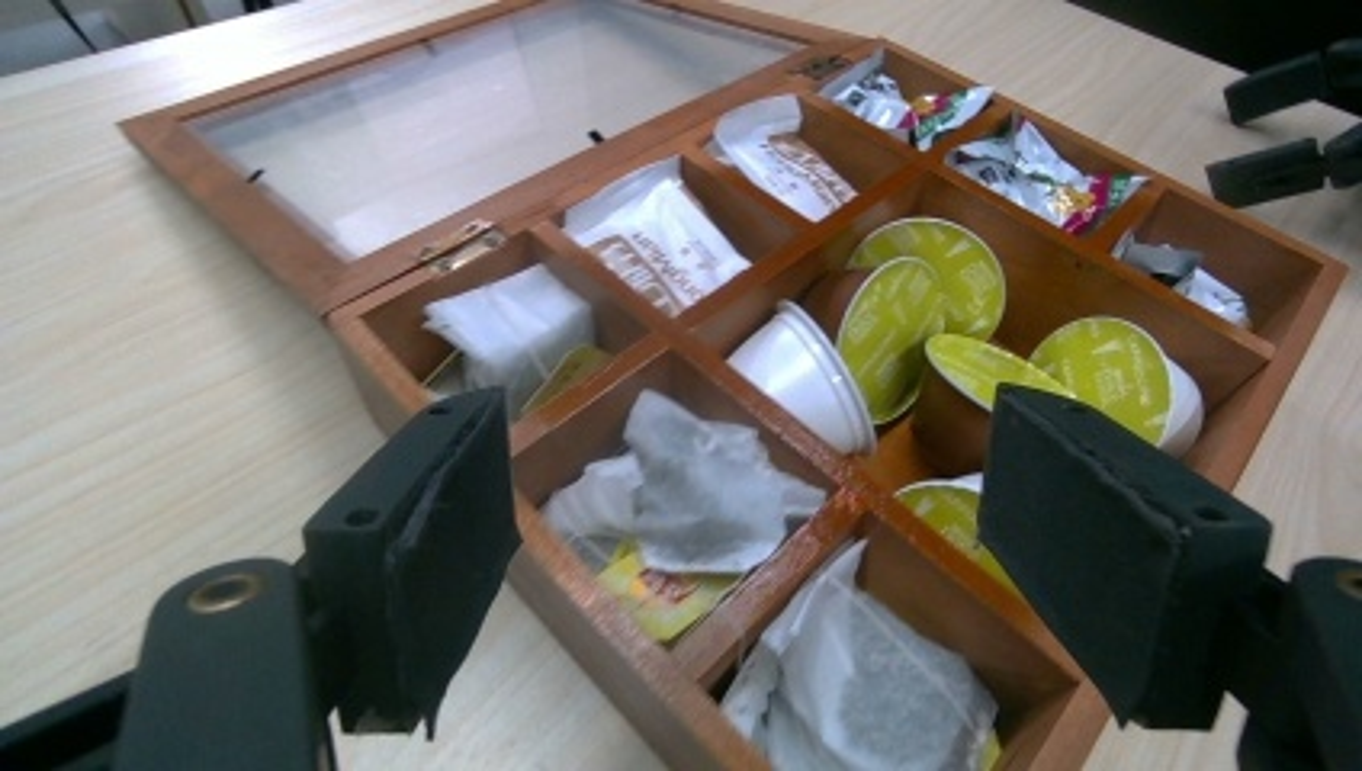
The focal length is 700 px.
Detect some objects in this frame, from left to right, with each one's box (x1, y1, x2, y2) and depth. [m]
1. wooden compartment box: [125, 0, 1343, 768]; 0.241 m
2. white tea bag: [424, 267, 594, 414]; 0.190 m
3. white tea bag: [543, 453, 642, 572]; 0.171 m
4. white tea bag: [626, 392, 826, 572]; 0.159 m
5. white tea bag: [723, 543, 996, 771]; 0.154 m
6. white plastic cup: [729, 302, 877, 453]; 0.192 m

